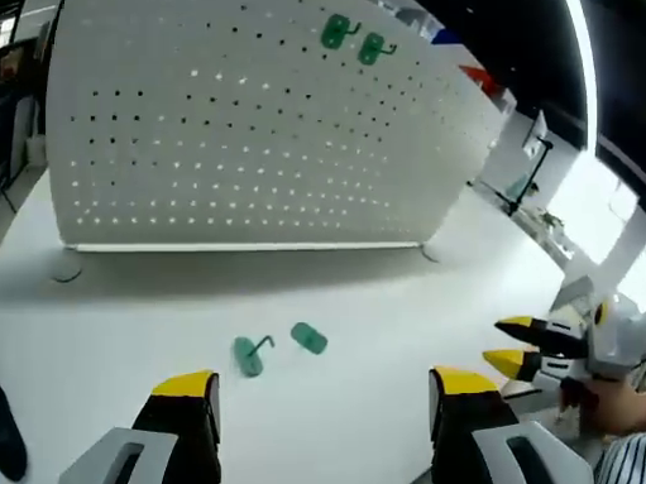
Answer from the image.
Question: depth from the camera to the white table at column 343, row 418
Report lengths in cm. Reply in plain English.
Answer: From the viewpoint of this photo, the white table at column 343, row 418 is 23.6 centimetres away.

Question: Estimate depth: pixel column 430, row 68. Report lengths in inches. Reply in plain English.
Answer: Along the camera's viewing axis, pixel column 430, row 68 is 11.9 inches out.

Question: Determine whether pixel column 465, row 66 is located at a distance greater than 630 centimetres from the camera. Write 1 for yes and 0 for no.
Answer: 0

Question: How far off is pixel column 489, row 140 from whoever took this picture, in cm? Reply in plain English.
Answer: From the lens, pixel column 489, row 140 is about 47.3 centimetres away.

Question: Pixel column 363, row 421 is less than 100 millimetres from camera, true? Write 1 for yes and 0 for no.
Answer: 0

